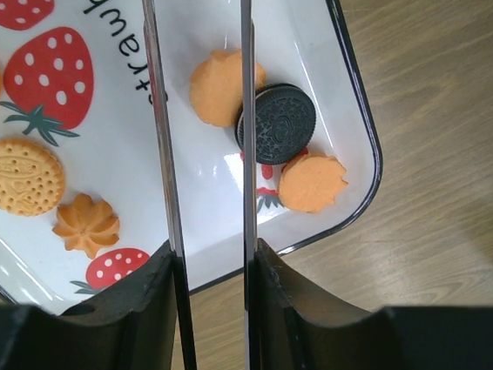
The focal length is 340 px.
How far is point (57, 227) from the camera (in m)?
0.221
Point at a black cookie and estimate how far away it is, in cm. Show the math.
Position in the image: (275, 124)
Edges: (285, 83), (286, 162)
Size in pixels = √((286 - 285)² + (162 - 83)²) = 79 px
Physical size ≈ 4.5 cm
Depth = focal length × physical size / size in pixels = 340 × 4.5 / 79 = 19.4 cm
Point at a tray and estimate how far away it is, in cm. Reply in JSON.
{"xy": [356, 124], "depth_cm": 19.6}
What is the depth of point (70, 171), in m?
0.209
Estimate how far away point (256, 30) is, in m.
0.179
